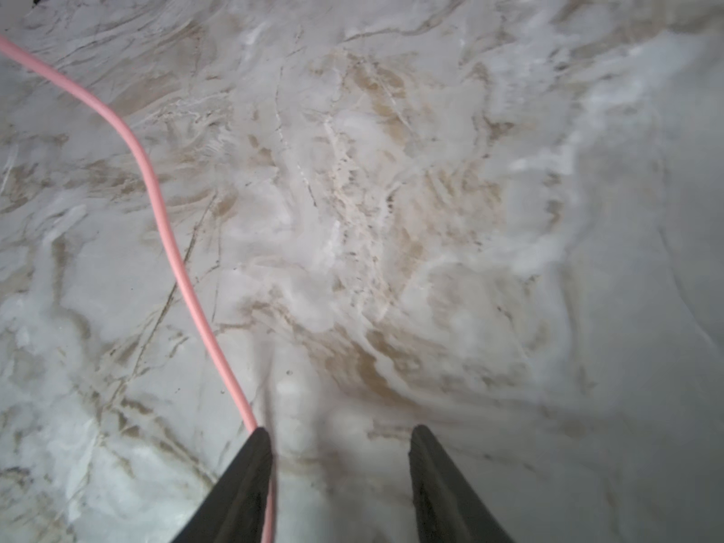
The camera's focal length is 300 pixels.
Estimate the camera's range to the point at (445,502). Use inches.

~2.7 inches

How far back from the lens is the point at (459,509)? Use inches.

~2.6 inches

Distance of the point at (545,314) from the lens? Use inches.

~4.7 inches

